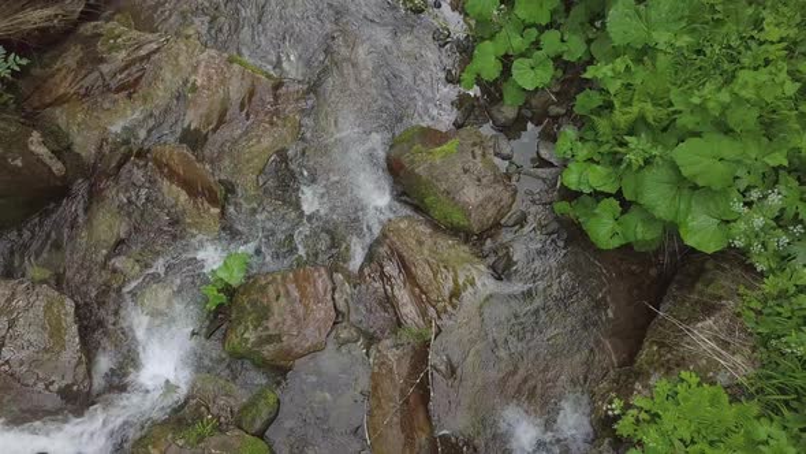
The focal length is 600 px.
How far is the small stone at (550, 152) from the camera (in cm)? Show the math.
Edges: (536, 146), (564, 161)
Real size: about 29.7 cm
Size in pixels = sqrt((564 - 536)^2 + (161 - 146)^2) = 32 px
Depth = focal length * real size / size in pixels = 600 * 29.7 / 32 = 556.9 cm
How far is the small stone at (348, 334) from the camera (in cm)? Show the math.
Edges: (333, 335), (361, 335)
Real size: about 23.7 cm
Size in pixels = 361 - 333 = 28 px
Depth = focal length * real size / size in pixels = 600 * 23.7 / 28 = 507.9 cm
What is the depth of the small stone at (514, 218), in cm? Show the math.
Edges: (500, 223), (526, 214)
Real size: about 24.7 cm
Size in pixels = sqrt((526 - 500)^2 + (223 - 214)^2) = 28 px
Depth = focal length * real size / size in pixels = 600 * 24.7 / 28 = 529.3 cm
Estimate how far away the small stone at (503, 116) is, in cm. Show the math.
Edges: (488, 115), (518, 115)
Real size: about 29.2 cm
Size in pixels = 518 - 488 = 30 px
Depth = focal length * real size / size in pixels = 600 * 29.2 / 30 = 584.0 cm
